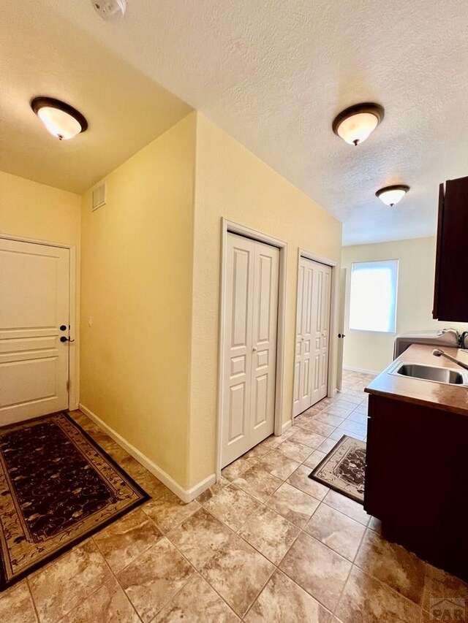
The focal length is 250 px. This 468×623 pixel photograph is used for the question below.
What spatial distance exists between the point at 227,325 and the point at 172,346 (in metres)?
0.48

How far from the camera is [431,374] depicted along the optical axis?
2.40 metres

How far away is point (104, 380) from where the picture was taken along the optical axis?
2.79 m

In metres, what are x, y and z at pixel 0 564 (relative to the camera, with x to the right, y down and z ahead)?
(-1.28, 1.38, 1.38)

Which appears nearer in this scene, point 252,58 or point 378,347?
point 252,58

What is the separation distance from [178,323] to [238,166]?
137 centimetres

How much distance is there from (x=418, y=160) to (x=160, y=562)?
11.7 ft

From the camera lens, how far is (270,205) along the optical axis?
96.7 inches

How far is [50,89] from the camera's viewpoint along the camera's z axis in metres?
1.61

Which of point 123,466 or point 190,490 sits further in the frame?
point 123,466

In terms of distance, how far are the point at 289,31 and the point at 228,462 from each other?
115 inches

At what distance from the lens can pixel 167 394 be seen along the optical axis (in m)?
1.98

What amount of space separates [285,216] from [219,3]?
1718mm

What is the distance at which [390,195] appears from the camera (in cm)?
277

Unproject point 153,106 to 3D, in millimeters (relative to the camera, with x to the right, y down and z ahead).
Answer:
(-553, -1407, 1727)

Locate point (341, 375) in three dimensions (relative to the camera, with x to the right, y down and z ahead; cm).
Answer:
(180, 107, 424)

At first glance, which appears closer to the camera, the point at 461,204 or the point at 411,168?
the point at 461,204

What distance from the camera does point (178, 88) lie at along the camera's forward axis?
1563 mm

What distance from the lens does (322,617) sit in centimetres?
117

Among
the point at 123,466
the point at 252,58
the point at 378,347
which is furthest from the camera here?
the point at 378,347

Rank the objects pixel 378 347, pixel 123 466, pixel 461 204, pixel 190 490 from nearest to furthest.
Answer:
pixel 461 204 < pixel 190 490 < pixel 123 466 < pixel 378 347

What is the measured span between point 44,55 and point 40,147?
3.56ft

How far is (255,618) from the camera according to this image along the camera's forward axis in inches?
45.7
